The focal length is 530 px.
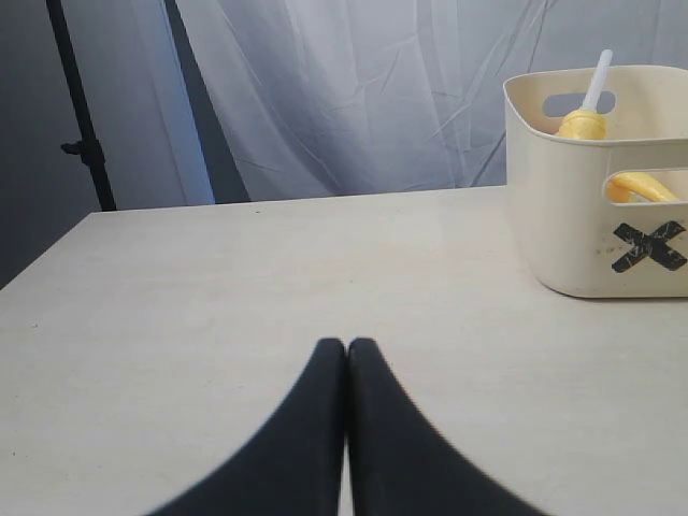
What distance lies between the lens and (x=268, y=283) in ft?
1.760

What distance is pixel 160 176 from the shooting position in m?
1.094

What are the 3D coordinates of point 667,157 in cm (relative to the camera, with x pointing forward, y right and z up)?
(37.6, 22.8, 5.4)

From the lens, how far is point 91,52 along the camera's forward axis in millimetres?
950

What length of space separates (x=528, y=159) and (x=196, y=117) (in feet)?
2.375

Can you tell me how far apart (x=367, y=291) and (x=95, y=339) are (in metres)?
0.252

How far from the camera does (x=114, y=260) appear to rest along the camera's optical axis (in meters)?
0.616

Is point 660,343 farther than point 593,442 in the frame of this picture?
Yes

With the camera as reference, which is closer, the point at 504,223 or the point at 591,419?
the point at 591,419

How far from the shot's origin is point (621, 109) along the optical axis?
0.595m

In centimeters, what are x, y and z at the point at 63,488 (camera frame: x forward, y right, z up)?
(34.5, -18.0, -16.4)

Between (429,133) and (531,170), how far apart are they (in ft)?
1.317

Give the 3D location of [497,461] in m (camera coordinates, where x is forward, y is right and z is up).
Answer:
(0.328, 0.095, -0.140)

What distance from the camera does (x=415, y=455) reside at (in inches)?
2.85

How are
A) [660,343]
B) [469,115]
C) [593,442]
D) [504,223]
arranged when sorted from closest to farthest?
1. [593,442]
2. [660,343]
3. [504,223]
4. [469,115]

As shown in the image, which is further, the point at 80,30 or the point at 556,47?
the point at 80,30

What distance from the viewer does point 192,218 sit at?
699 millimetres

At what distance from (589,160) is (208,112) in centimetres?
75.5

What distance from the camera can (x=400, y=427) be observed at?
0.080 metres

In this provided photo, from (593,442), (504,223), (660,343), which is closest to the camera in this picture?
(593,442)

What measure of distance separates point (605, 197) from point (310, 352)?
25.9 cm

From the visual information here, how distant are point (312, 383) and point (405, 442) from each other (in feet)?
0.074

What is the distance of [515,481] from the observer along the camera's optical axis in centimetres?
31.5
